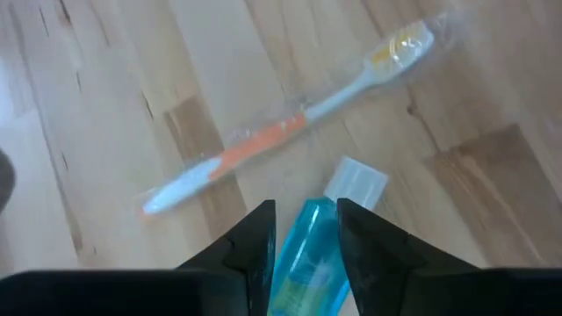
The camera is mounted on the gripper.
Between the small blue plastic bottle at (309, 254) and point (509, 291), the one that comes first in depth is point (509, 291).
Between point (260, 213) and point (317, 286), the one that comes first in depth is point (260, 213).
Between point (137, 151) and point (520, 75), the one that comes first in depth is point (520, 75).
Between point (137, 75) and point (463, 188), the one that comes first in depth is point (463, 188).
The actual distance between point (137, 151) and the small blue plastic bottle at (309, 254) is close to 12.6 cm.
